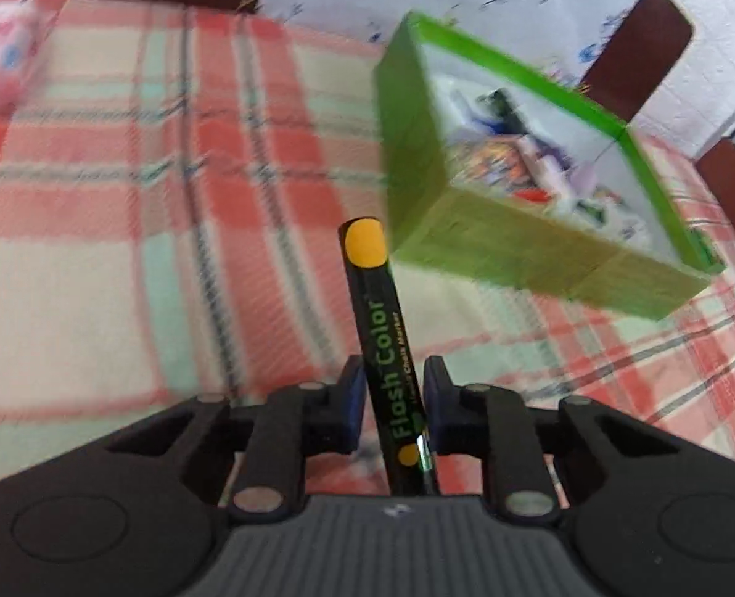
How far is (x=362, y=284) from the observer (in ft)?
0.433

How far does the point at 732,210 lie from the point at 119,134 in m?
1.011

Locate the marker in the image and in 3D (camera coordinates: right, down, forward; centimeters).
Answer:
[381,330], at (0.4, 0.9, 13.0)

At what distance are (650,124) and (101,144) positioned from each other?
0.953 m

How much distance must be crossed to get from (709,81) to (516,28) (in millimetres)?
609

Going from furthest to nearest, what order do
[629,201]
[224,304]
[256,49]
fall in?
[629,201] > [256,49] > [224,304]

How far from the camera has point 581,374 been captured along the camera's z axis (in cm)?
27.3

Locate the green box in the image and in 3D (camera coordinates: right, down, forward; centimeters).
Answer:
(535, 247), at (9.7, -2.8, 25.3)

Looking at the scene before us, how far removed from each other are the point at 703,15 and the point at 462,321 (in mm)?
779

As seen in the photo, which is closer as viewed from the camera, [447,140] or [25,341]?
[25,341]

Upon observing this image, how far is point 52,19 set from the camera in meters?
0.244

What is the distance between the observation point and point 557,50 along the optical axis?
51.3 centimetres

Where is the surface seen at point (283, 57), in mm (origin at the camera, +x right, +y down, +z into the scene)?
(-69, -188, 325)

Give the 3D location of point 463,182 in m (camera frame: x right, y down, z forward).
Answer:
(0.045, -0.055, 0.210)

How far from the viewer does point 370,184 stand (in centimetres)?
28.2

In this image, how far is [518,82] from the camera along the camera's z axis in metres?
0.375

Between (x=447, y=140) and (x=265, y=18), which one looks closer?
(x=447, y=140)

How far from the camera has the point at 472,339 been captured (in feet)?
0.801

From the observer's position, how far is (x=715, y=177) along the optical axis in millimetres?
734
